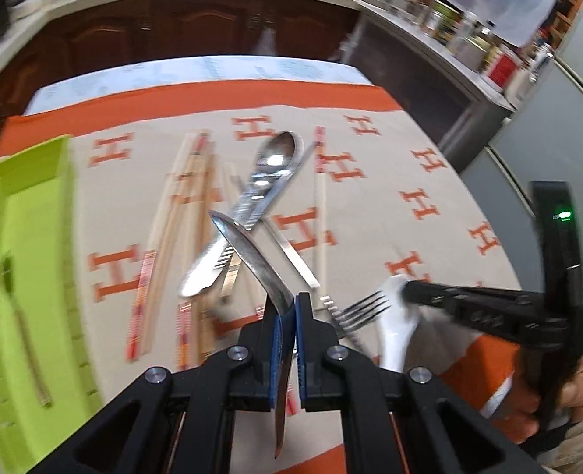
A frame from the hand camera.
[request] How far from the camera would you say the spot at x=271, y=240 is (cm)? A rough figure will do. Use a full sentence.
[reply] The scene depth at the spot at x=271, y=240 is 24 centimetres.
[request] Is the spot at x=398, y=391 at less than 3 centimetres from the camera?
[reply] No
[request] Am I right that the spot at x=265, y=231 is closer to the camera than the spot at x=98, y=317, or not?
[reply] No
